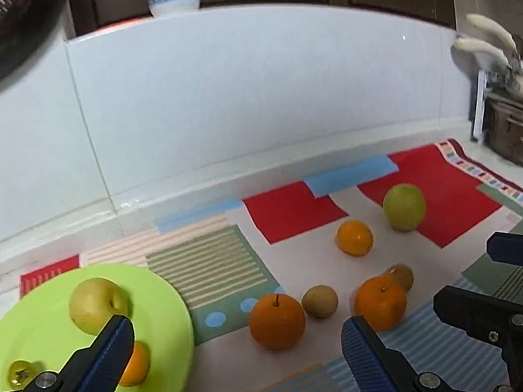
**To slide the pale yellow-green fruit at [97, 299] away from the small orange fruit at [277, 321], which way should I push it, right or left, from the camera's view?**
left

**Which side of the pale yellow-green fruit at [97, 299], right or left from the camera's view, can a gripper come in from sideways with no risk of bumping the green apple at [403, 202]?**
left

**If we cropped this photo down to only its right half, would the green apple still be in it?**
yes

